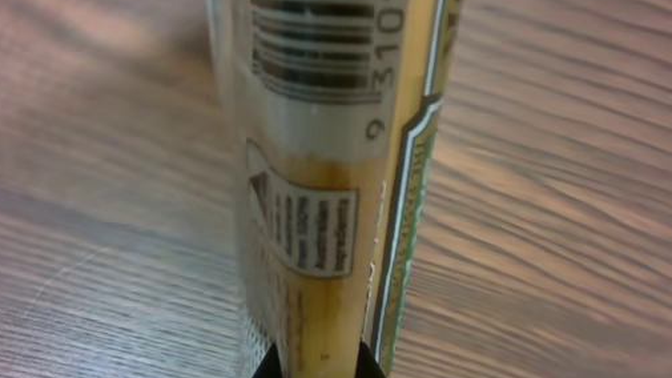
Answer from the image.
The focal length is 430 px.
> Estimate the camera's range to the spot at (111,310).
17.1cm.
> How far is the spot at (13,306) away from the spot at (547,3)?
24.7cm.
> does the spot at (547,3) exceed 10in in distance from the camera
No.
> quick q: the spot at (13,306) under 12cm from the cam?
No.
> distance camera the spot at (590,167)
20.1cm.
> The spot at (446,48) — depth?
17.6cm.
